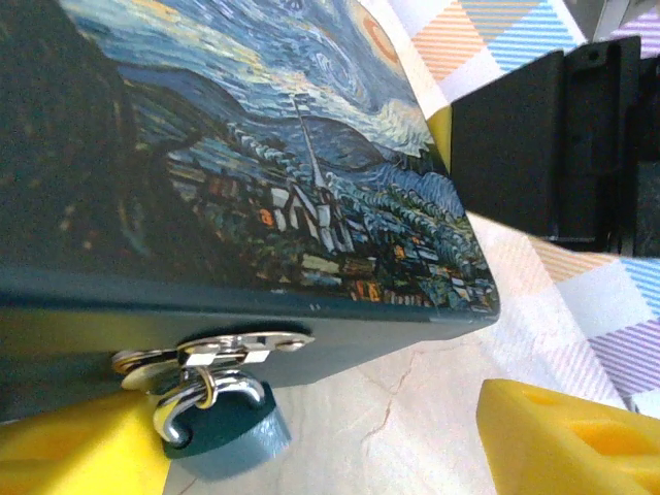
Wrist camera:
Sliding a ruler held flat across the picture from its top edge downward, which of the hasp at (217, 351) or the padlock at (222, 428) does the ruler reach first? the hasp
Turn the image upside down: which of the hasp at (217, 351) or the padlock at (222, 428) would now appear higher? the padlock
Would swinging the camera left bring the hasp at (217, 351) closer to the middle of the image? yes
